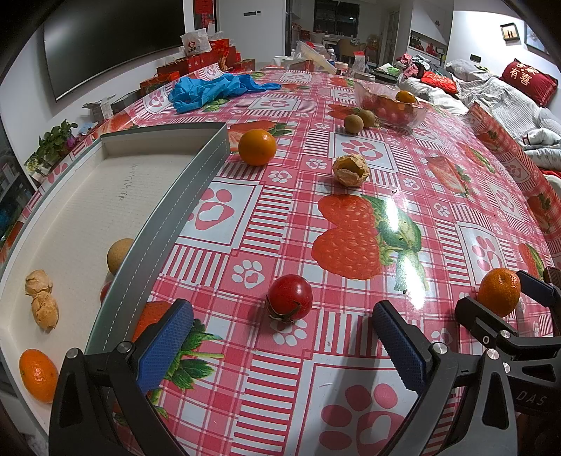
The picture puts the surface at x=182, y=209 at a depth of 0.140 metres.
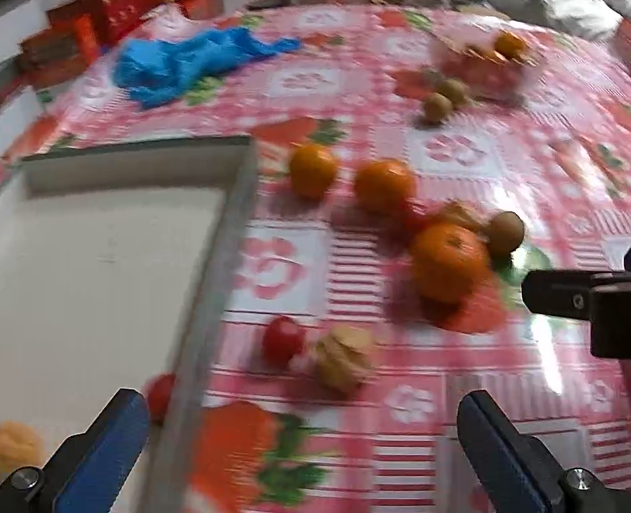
The picture puts the surface at x=75, y=338 at a depth of 0.190 metres.
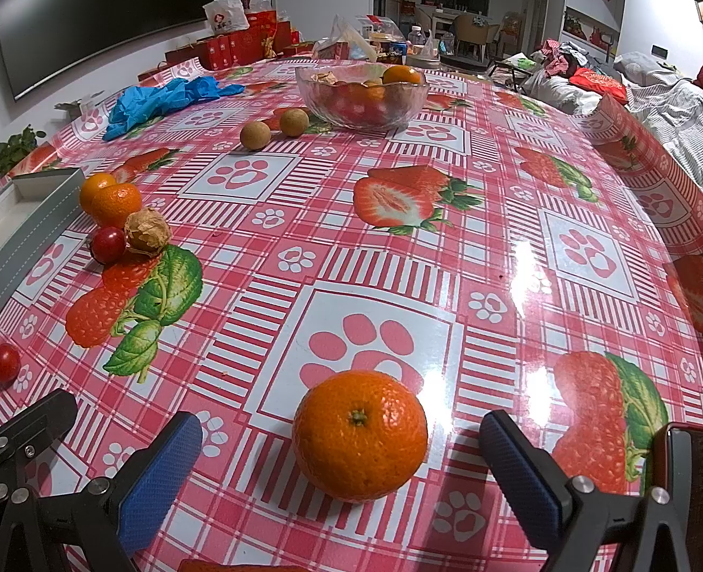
The picture puts the surface at x=188, y=202 at a depth of 0.203 metres.
